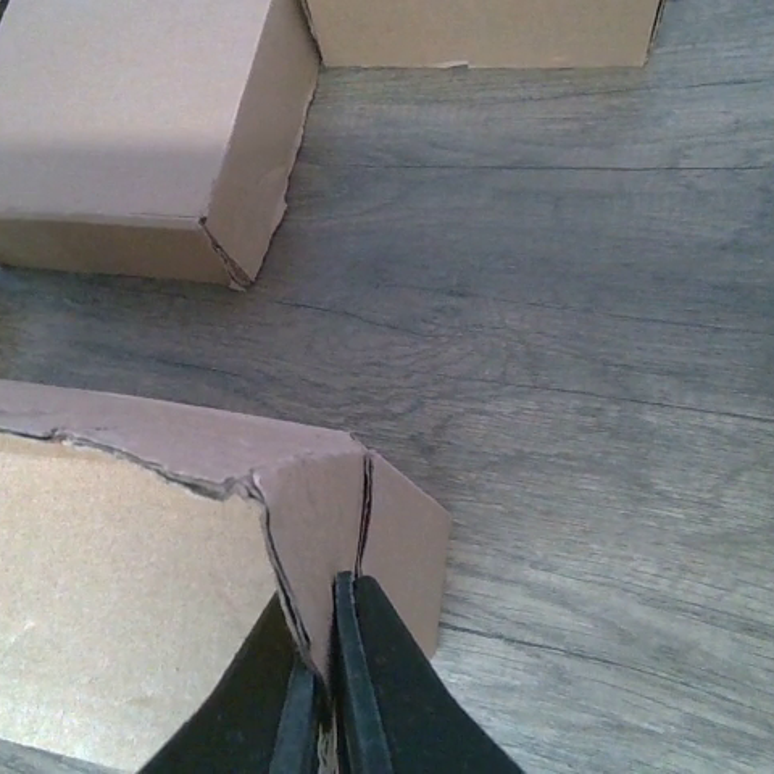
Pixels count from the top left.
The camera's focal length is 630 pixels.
Operator: You're looking through the wrist camera. How would you move to aim straight at the box at (124, 144)? A rough figure will do.
Robot: 11 centimeters left and 5 centimeters up
Operator: Looking at this frame, should the TCP go left to align with the cardboard at (47, 565)?
Robot: Yes
